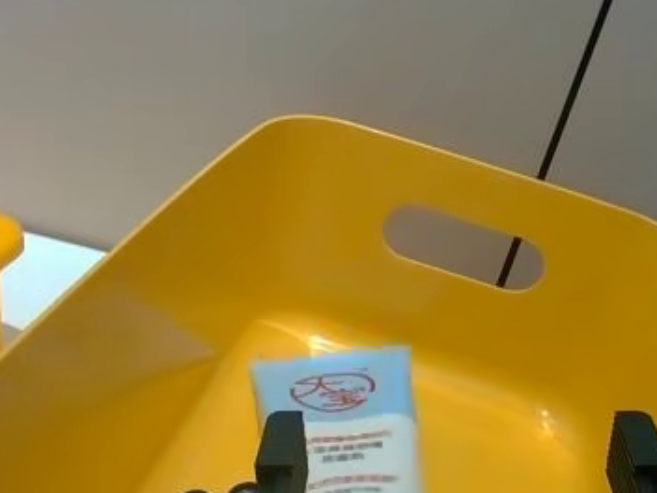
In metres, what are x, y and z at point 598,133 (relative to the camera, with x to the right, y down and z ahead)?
(0.131, -0.055, 0.346)

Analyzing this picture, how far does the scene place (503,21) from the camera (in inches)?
13.01

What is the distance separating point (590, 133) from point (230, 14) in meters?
0.179

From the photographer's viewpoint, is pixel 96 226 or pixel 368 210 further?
pixel 96 226

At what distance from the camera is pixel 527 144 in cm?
35.6

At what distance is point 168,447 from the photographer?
0.306 metres

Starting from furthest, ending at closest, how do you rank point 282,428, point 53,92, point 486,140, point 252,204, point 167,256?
point 53,92, point 486,140, point 252,204, point 167,256, point 282,428

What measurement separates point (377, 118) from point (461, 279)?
89mm

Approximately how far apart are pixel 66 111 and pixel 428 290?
0.205 m

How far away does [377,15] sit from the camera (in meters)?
0.340

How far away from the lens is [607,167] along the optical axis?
13.90 inches

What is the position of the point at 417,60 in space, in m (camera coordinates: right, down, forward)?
(0.042, -0.087, 0.347)

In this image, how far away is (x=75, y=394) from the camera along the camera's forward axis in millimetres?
219

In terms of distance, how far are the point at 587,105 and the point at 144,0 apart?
212 mm

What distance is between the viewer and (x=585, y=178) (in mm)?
358

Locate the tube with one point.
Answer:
(355, 475)

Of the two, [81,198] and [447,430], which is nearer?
[447,430]

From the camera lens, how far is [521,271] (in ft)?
1.275
